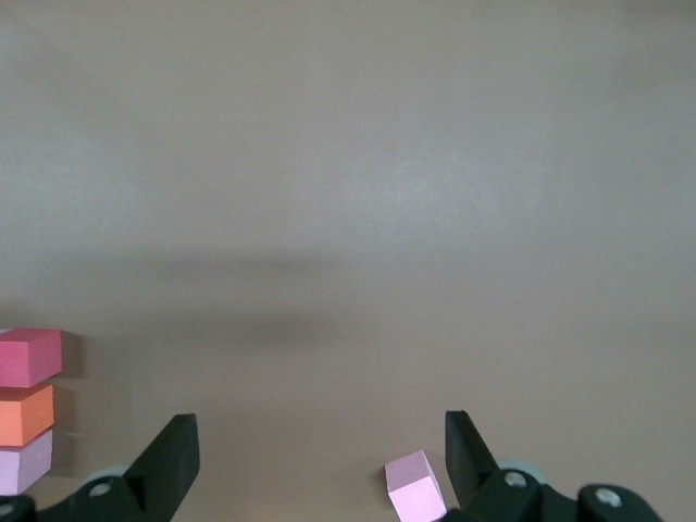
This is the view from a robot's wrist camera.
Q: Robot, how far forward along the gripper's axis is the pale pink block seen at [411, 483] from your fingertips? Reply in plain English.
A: It's 34.6 centimeters.
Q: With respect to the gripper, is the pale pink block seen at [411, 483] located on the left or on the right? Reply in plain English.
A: right
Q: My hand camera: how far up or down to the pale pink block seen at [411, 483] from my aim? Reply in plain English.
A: It's 26.7 centimeters down.
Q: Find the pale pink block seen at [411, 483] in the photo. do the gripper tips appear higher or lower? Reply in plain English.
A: The gripper tips are higher in the photo.
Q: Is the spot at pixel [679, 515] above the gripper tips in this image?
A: No.
